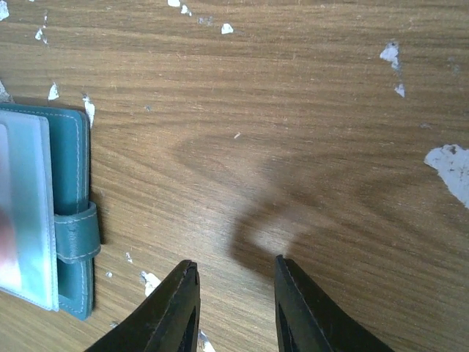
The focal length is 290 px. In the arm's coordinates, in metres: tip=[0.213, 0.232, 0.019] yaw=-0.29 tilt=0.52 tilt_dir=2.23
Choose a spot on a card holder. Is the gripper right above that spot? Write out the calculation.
Card holder: pixel (75, 215)
Going straight down, the gripper lands at: (248, 263)
Offset right in the picture ≈ -0.076 m
Offset up in the picture ≈ 0.012 m
Picture right, in the arm's axes = (cos(yaw), sin(yaw)) = (cos(-0.29), sin(-0.29)) = (0.958, -0.286)
Picture up, in the arm's axes = (-sin(yaw), cos(yaw)) = (0.286, 0.958)
Move = offset right · picture right + offset up · picture up = -0.076 · (0.958, -0.286) + 0.012 · (0.286, 0.958) = (-0.069, 0.033) m
Goal = tip + move = (0.213, 0.232) + (-0.069, 0.033) = (0.144, 0.265) m
Distance to move = √((-0.069)² + 0.033²) = 0.076 m
Lined up (within 0.02 m)? 0.076 ≥ 0.02, so no
